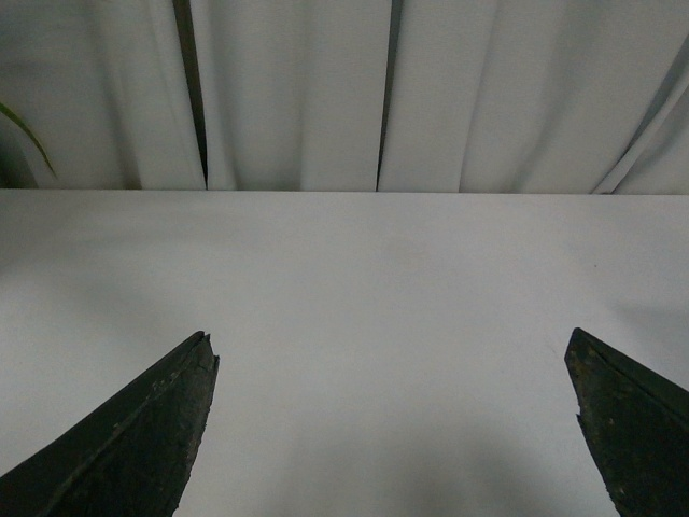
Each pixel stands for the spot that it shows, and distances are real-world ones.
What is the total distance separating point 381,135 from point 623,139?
0.300 m

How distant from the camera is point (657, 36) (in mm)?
441

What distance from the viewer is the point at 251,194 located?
1.813 feet

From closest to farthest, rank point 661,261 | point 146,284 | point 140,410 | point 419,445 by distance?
point 140,410 < point 419,445 < point 146,284 < point 661,261

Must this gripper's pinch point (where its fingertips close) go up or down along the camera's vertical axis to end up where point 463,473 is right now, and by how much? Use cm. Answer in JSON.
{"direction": "down", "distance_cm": 11.3}

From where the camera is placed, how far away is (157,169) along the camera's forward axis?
529 mm

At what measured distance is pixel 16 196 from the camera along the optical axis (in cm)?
52.3

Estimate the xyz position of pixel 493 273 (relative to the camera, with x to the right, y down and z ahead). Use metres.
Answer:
(0.154, 0.009, 0.443)

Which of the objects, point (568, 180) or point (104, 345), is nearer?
point (104, 345)

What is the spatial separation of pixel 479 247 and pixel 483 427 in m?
0.236

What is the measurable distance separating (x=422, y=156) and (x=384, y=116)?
0.228ft

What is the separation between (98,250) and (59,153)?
156 mm

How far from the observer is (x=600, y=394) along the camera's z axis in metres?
0.085

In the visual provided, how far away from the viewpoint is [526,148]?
20.97 inches

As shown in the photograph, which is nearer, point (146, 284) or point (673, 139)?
point (146, 284)

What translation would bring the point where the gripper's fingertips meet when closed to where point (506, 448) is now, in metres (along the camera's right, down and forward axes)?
(0.097, 0.103, 0.180)

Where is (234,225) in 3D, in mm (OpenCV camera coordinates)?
(-128, -45, 499)

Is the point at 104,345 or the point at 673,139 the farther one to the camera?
the point at 673,139

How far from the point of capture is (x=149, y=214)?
509mm

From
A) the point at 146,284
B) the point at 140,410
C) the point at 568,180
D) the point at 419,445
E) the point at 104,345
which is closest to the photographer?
the point at 140,410

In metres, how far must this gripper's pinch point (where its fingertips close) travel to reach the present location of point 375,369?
0.240

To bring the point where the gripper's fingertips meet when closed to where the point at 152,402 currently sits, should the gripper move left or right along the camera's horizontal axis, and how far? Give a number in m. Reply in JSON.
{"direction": "left", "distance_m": 0.043}

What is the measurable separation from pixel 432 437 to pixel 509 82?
39.0 centimetres

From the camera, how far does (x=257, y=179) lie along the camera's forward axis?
55.9cm

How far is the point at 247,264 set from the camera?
1.446 feet

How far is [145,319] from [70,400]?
8.6 centimetres

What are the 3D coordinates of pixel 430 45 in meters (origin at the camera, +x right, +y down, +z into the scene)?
(0.087, -0.223, 0.434)
